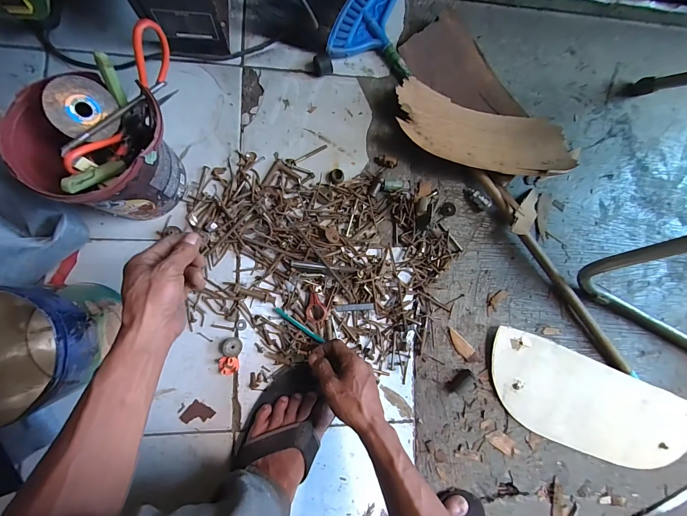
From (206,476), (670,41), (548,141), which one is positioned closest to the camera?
(206,476)

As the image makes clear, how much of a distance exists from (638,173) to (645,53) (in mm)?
251

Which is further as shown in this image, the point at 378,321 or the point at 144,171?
the point at 378,321

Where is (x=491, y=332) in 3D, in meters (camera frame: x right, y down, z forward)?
(0.267, 0.135, 0.561)

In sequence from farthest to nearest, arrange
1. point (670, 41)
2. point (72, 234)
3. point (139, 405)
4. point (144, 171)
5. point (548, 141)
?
point (670, 41) > point (548, 141) > point (72, 234) > point (144, 171) > point (139, 405)

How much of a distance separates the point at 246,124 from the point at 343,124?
16.4cm

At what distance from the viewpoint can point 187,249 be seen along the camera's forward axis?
36.9 centimetres

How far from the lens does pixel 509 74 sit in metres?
0.604

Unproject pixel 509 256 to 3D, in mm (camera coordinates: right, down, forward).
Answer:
(307, -2, 575)

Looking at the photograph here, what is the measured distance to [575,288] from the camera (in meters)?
0.565

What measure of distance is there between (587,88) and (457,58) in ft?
0.888

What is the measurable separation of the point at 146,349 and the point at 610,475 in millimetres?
796

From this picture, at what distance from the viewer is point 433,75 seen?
0.570m

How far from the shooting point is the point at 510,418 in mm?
554

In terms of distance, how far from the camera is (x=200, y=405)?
48.5cm

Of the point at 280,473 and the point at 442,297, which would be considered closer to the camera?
the point at 280,473

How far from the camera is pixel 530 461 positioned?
55.3cm

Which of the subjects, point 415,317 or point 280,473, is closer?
point 280,473

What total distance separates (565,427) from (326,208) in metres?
0.581

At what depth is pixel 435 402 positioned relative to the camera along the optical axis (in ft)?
1.798

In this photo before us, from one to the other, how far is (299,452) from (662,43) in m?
1.030

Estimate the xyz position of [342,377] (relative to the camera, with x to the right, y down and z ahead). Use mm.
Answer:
(-1, 160, 416)

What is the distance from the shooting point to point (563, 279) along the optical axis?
563 millimetres
